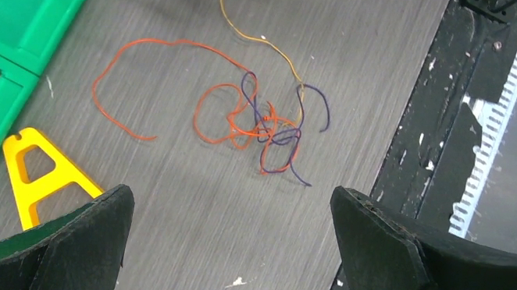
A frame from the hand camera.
range to the green compartment tray at (8,4) from gripper tips (millimetres)	373
